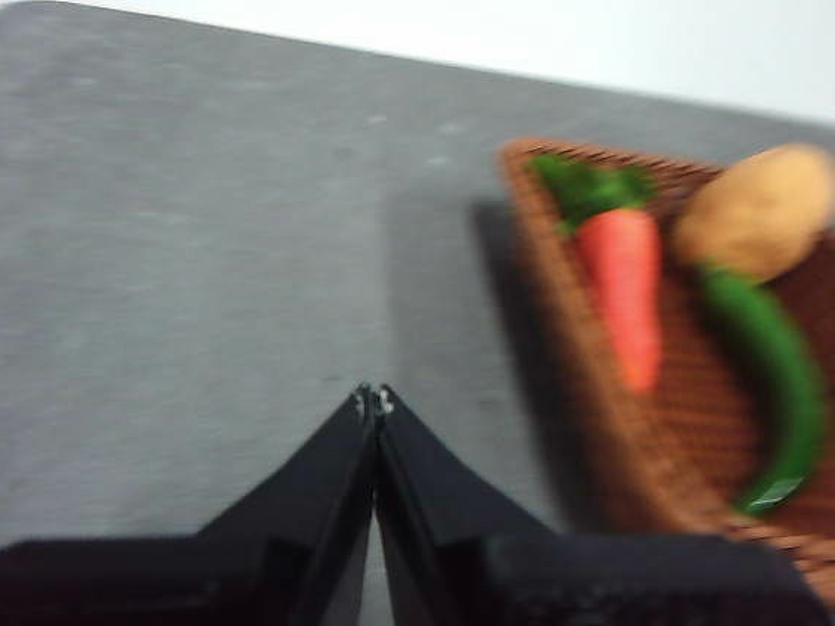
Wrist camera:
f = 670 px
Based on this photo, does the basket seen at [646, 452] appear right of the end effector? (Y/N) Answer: Y
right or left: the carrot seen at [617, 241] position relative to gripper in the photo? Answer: right
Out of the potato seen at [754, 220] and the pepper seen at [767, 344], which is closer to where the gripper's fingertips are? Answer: the pepper
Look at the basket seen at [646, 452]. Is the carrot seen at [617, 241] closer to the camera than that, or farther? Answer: farther
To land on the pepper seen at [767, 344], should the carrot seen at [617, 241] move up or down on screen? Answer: down
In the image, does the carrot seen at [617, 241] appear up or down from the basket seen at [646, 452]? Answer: up
